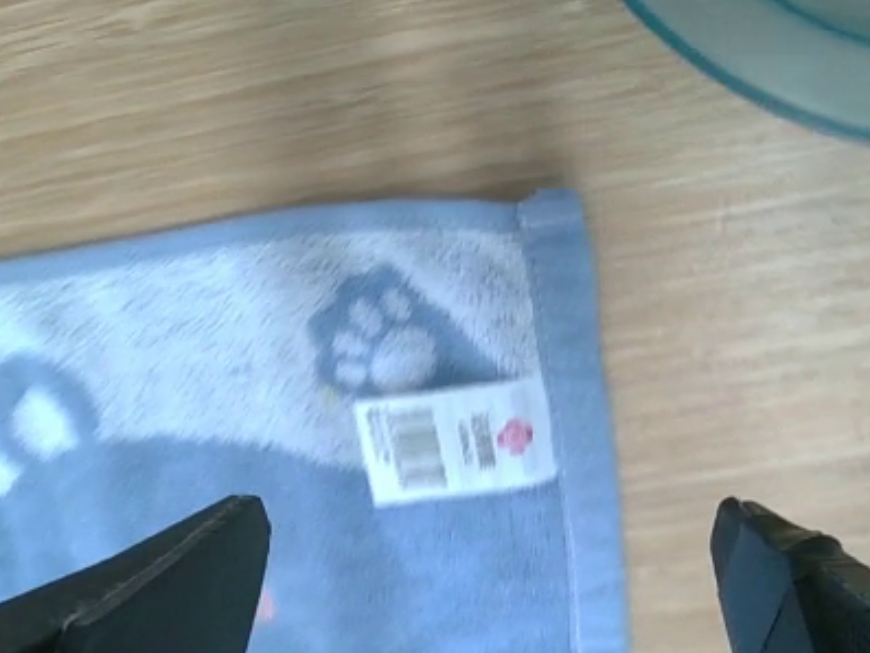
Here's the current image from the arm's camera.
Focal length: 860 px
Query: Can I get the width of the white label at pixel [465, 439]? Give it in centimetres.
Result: 3.0
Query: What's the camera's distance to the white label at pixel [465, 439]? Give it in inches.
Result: 9.3
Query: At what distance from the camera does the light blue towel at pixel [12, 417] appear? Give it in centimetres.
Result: 23.8
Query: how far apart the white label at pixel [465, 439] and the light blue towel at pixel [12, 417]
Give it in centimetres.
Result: 12.7
